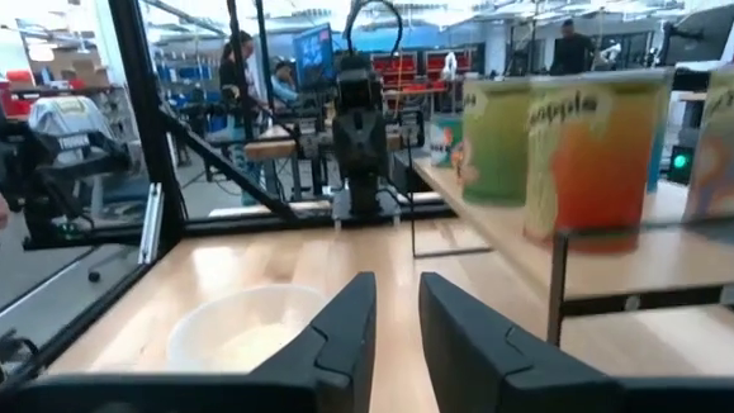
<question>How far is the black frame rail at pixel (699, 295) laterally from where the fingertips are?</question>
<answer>16 cm to the right</answer>
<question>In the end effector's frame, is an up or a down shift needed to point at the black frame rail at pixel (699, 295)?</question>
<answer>down</answer>
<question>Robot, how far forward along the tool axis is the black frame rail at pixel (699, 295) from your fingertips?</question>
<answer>8 cm</answer>
